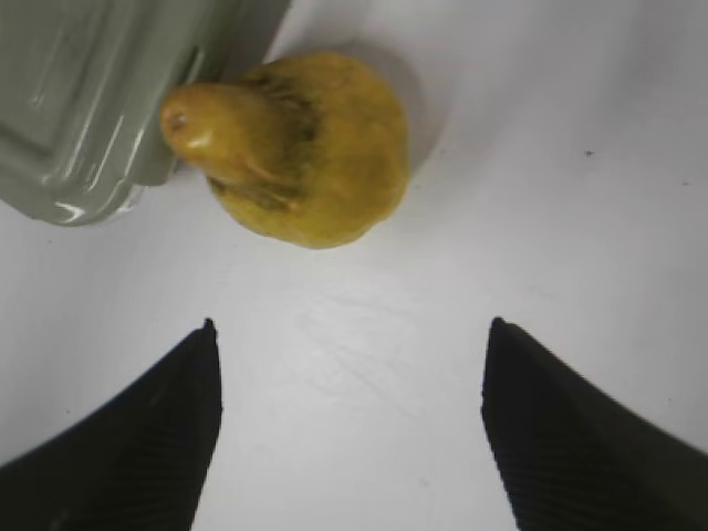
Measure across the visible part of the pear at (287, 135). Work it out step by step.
Actual span ≈ 6.3 cm
Opposite edges: (267, 65), (319, 248)
Span in the image = sqrt((319 - 267)^2 + (248 - 65)^2) = 190 px
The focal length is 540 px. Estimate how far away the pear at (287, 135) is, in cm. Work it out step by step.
Depth = focal length * actual span / span in the image = 540 * 6.3 / 190 = 17.9 cm
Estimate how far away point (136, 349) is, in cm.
26.0
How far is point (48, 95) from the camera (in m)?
0.191
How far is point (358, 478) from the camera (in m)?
0.249
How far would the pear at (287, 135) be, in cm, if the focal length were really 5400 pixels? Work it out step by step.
Depth = focal length * actual span / span in the image = 5400 * 6.3 / 190 = 179.1 cm
